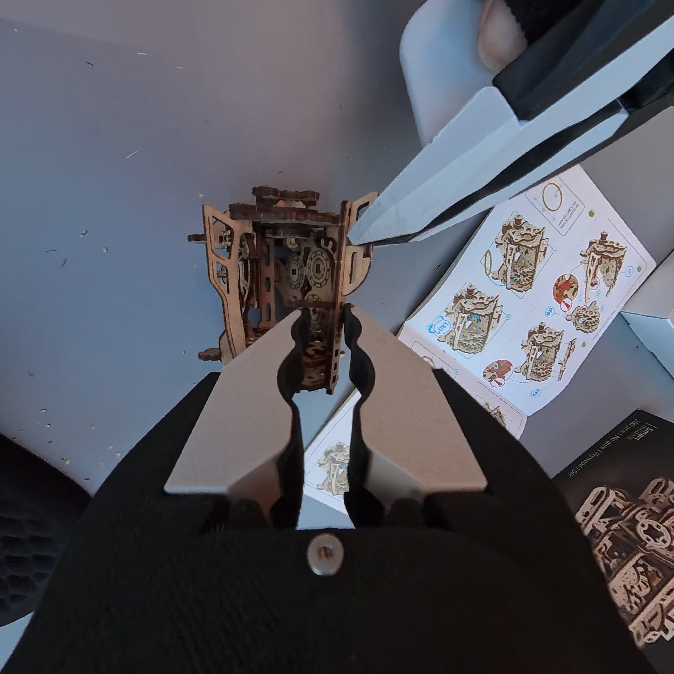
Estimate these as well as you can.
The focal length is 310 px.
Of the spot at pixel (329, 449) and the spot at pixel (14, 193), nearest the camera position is the spot at pixel (14, 193).
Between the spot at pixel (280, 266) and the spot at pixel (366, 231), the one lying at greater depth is the spot at pixel (280, 266).
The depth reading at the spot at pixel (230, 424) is 0.077 m.
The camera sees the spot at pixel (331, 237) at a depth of 0.140 m.
